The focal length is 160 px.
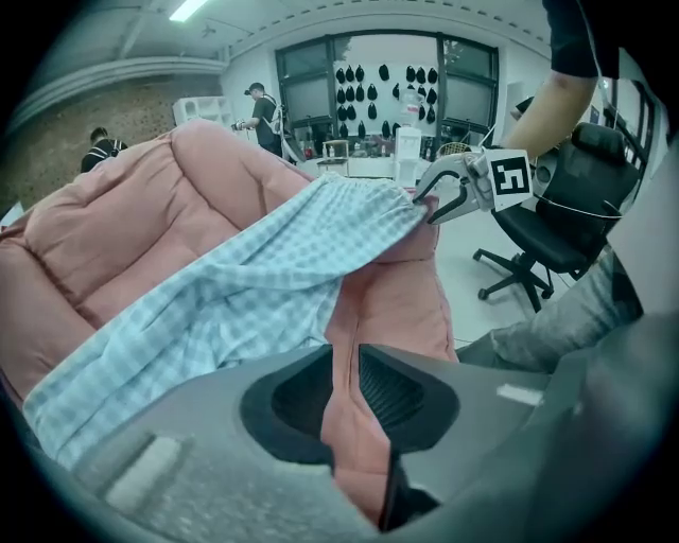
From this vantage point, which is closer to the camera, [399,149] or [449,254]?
[449,254]

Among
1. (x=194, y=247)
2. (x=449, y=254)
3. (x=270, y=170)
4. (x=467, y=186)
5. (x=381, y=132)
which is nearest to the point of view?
(x=467, y=186)

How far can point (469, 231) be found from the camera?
1267 millimetres

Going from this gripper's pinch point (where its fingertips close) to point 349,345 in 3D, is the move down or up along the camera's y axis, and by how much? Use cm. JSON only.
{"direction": "down", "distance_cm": 10.3}

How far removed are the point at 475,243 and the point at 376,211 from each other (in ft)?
4.531

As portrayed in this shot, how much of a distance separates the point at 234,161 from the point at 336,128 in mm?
2859

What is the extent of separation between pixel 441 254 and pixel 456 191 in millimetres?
1628

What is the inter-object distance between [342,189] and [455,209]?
0.217m

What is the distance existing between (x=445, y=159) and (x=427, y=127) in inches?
110.63

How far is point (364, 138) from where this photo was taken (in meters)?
2.257

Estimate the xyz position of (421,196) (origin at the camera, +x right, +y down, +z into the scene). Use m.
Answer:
(0.145, -0.127, 0.264)

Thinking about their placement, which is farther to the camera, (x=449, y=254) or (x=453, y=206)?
(x=449, y=254)

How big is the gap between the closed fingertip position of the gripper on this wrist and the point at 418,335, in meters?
0.244

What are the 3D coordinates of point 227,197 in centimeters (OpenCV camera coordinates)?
(-26.8, -15.8, 30.8)

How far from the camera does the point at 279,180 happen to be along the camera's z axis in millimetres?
319

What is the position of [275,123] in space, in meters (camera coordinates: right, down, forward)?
(-1.146, -2.411, 2.058)

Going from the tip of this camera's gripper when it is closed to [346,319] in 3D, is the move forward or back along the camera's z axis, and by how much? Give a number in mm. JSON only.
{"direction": "forward", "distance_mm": 205}

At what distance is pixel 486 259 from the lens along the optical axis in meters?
0.981

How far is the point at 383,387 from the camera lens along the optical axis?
8.6 cm

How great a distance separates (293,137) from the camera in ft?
8.064

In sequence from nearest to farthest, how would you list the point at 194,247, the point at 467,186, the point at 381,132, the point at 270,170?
1. the point at 467,186
2. the point at 194,247
3. the point at 270,170
4. the point at 381,132

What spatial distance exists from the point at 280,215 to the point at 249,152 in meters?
0.224

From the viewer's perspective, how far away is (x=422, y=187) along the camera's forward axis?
0.250 metres

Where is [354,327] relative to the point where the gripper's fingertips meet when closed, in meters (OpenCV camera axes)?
(0.016, 0.073, 0.205)

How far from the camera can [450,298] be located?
82.9cm

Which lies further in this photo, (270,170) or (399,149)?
(399,149)

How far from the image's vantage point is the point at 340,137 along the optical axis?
2330mm
